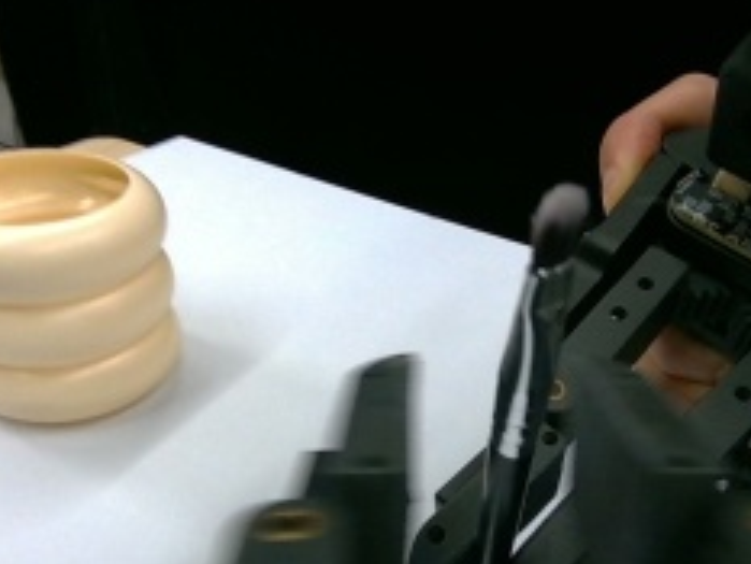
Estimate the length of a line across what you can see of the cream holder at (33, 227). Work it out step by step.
True size ~ 13.0 cm
Opposite edges: (22, 148), (56, 420)
Size in pixels = sqrt((56 - 22)**2 + (420 - 148)**2) = 274 px
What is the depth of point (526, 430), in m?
0.108
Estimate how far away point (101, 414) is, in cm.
32.5
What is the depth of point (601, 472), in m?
0.094
